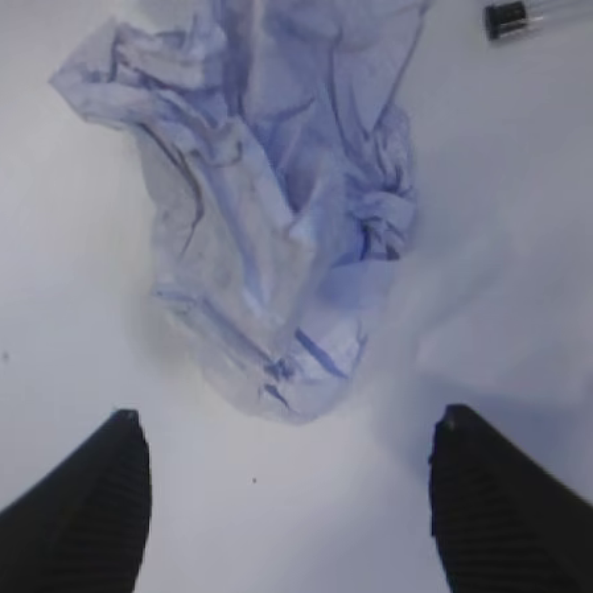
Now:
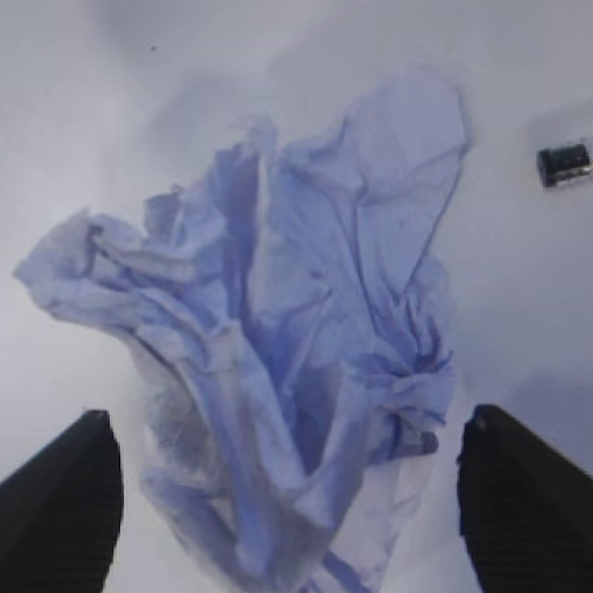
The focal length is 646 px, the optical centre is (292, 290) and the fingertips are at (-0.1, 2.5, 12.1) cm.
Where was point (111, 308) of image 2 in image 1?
[133, 106]
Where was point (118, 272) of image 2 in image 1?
[137, 79]
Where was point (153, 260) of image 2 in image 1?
[168, 62]
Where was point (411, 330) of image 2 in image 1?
[378, 163]
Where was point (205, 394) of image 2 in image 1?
[212, 182]
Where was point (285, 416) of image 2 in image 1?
[279, 182]
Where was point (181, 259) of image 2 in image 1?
[191, 61]
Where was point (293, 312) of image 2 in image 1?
[282, 117]
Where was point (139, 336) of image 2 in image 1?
[155, 133]
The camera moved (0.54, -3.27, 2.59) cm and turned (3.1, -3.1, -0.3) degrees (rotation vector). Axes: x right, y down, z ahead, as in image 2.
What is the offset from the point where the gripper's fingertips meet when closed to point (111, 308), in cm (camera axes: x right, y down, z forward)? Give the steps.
Match in image 1: (133, 106)
Lens distortion: small
With the camera's turn undone = (133, 106) rotated by (-3.1, 3.1, 0.3) degrees = (172, 144)
Parallax in y = 144 - 308 = -164 px
Pixels from centre = 144 - 290 = -146 px
Depth = (focal length × move down - pixels from centre × move ahead) / parallax = (646 × (-3.27) - (-146) × 2.59) / (-164) = (-2112.42 - (-378.14)) / (-164) = -1734.28 / (-164) = 10.6 cm
Right of the camera = (x - centre x) × depth / focal length = (111 - 292) × 10.6 / 646 = -3.0 cm
Down from the camera = (y - centre y) × depth / focal length = (308 - 290) × 10.6 / 646 = 0.3 cm
Offset = (right, down, depth) - fingertips = (-3.0, 0.3, 10.6) - (-0.1, 2.5, 12.1) = (-2.9, -2.2, -1.5) cm
Between the fingers? no
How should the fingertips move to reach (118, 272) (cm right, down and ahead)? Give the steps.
Match in image 1: (137, 79)
Lens distortion: small
With the camera's turn undone = (137, 79) rotated by (-3.1, 3.1, 0.3) degrees = (177, 118)
Parallax in y = 118 - 272 = -154 px
Pixels from centre = 118 - 290 = -172 px
Depth = (focal length × move down - pixels from centre × move ahead) / parallax = (646 × (-3.27) - (-172) × 2.59) / (-154) = (-2112.42 - (-445.48)) / (-154) = -1666.94 / (-154) = 10.8 cm
Right of the camera = (x - centre x) × depth / focal length = (118 - 292) × 10.8 / 646 = -2.9 cm
Down from the camera = (y - centre y) × depth / focal length = (272 - 290) × 10.8 / 646 = -0.3 cm
Offset = (right, down, depth) - fingertips = (-2.9, -0.3, 10.8) - (-0.1, 2.5, 12.1) = (-2.8, -2.8, -1.3) cm
Between the fingers? no
